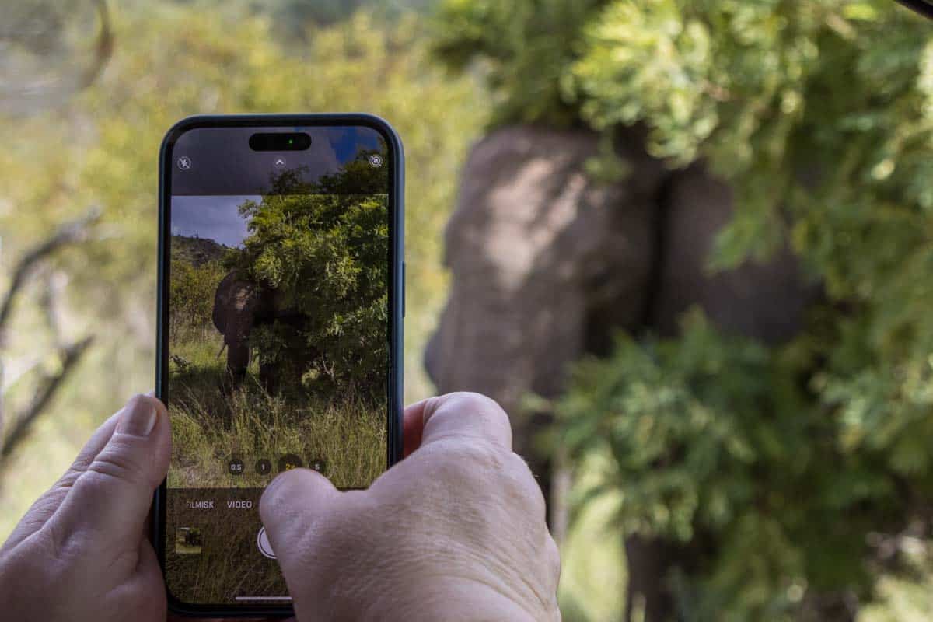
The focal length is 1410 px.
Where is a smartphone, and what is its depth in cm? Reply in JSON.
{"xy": [271, 333], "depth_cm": 45.4}
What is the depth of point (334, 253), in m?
0.46
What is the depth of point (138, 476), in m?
0.41
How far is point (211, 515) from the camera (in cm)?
45.1
